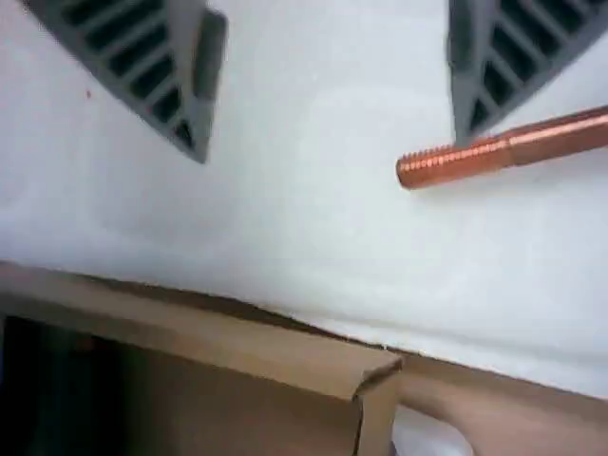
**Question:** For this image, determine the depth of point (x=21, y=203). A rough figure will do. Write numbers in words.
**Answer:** eight inches

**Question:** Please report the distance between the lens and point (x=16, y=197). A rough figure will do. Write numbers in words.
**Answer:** seven inches

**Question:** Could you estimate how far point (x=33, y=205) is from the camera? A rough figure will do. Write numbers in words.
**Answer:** eight inches

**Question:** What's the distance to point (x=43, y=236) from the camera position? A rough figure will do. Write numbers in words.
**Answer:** eight inches

